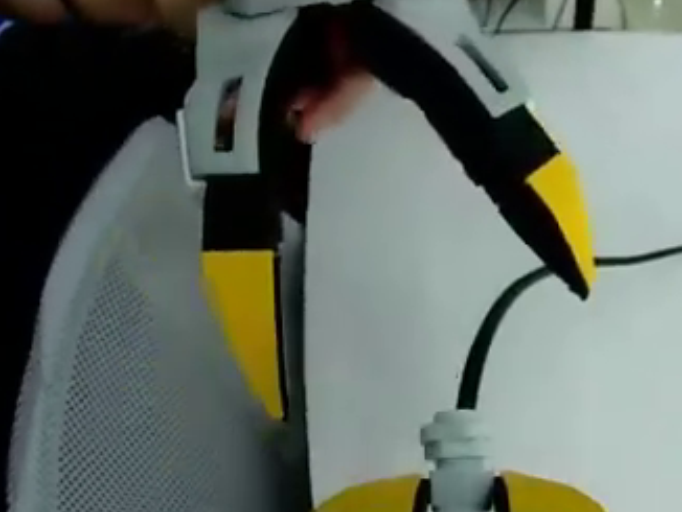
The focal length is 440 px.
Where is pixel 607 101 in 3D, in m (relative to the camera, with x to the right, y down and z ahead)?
(0.273, -0.169, 0.386)

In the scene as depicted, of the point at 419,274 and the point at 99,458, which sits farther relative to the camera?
the point at 419,274

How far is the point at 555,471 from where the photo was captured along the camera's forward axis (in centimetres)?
22.5

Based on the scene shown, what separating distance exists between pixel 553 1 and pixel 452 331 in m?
2.025

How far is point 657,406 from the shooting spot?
223 millimetres

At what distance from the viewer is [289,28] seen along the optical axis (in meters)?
0.127

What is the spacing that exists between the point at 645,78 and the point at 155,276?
532 mm

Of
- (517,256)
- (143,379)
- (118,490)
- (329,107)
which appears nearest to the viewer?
(329,107)

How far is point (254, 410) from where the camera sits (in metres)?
0.298

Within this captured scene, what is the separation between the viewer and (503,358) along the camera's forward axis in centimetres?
27.5

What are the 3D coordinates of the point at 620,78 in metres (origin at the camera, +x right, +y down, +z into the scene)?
(0.307, -0.210, 0.403)

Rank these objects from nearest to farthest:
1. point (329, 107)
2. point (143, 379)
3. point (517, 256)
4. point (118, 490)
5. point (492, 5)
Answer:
1. point (329, 107)
2. point (118, 490)
3. point (143, 379)
4. point (517, 256)
5. point (492, 5)

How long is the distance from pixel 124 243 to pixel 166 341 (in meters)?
0.067

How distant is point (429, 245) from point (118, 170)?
235 mm

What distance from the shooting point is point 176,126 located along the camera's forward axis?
29.4 cm

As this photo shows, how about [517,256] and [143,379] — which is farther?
[517,256]

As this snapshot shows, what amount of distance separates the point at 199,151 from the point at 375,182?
0.280 meters

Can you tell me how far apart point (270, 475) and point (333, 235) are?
196 millimetres

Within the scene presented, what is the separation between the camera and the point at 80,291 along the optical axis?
23.0cm

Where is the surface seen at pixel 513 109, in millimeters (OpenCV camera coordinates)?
(55, -49, 131)

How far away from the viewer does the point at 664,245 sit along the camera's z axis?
284mm

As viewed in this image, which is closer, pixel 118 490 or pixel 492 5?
pixel 118 490

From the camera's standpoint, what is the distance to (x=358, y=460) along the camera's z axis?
26.3cm
